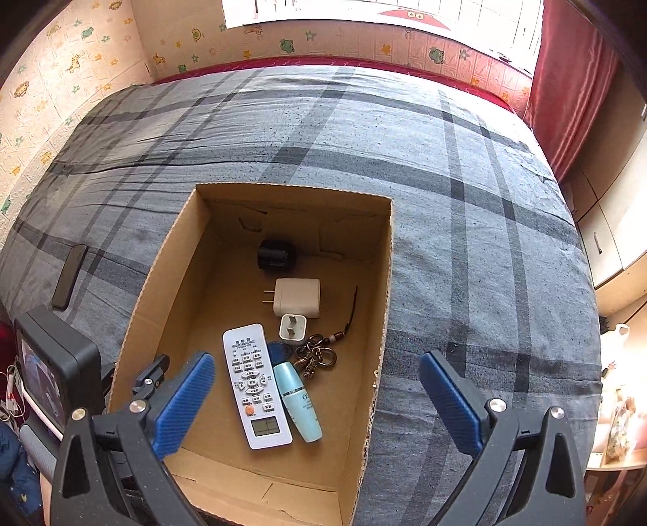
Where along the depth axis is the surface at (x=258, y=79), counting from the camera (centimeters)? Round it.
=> Roughly 58 cm.
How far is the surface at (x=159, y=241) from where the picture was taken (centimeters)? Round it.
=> Roughly 35 cm.
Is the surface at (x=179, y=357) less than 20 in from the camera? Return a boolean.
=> True
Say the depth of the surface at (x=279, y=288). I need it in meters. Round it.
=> Roughly 0.27 m.
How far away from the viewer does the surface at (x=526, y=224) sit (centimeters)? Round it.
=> Roughly 33 cm.
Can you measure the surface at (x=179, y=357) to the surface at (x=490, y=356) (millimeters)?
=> Roughly 378 mm.
